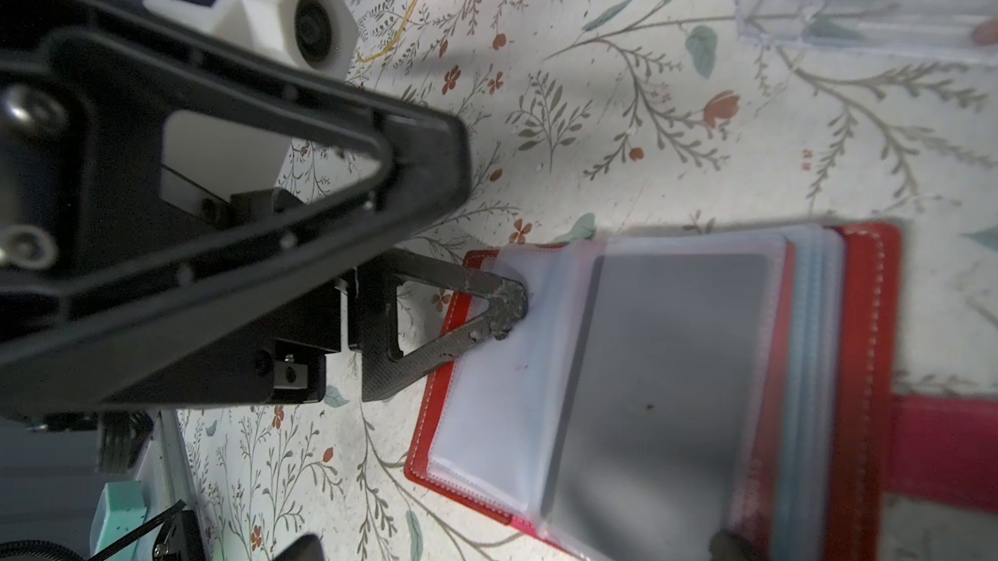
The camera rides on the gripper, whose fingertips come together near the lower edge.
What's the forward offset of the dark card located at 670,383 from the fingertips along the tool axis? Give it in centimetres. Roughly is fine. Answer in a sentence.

The remaining forward travel before the fingers are even with the dark card located at 670,383 is 4 centimetres.

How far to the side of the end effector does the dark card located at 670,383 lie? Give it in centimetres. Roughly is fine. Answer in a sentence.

To be in line with the dark card located at 670,383, the fingertips should slide 4 centimetres right.

